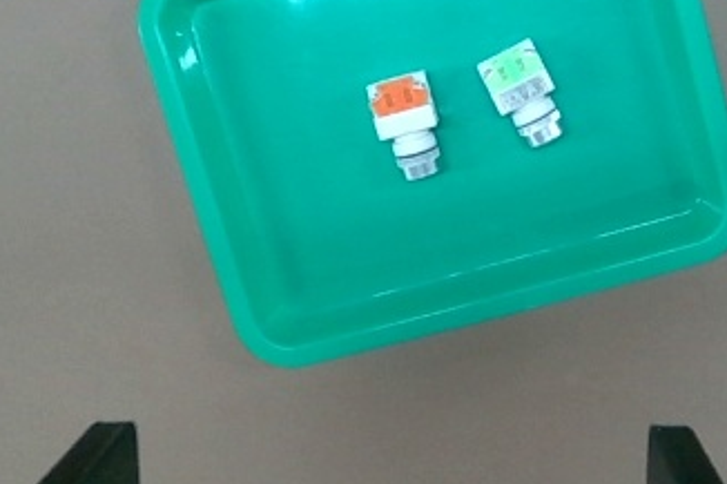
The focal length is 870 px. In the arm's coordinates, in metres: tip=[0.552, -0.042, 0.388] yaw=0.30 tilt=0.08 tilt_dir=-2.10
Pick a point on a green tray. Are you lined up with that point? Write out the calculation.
Green tray: pixel (342, 255)
Spot straight below the gripper: (472, 127)
Gap right in the image ≈ -0.086 m
Gap up in the image ≈ -0.083 m
Image right, in the arm's axes = (cos(yaw), sin(yaw)) = (cos(0.30), sin(0.30)) = (0.955, 0.296)
Image up, in the arm's axes = (-sin(yaw), cos(yaw)) = (-0.296, 0.955)
Move = gap right · image right + gap up · image up = -0.086 · (0.955, 0.296) + (-0.083) · (-0.296, 0.955) = (-0.058, -0.105) m
Goal = tip + move = (0.552, -0.042) + (-0.058, -0.105) = (0.494, -0.147) m
Distance to move = √((-0.058)² + (-0.105)²) = 0.120 m
Lined up (within 0.02 m)? 0.120 ≥ 0.02, so no
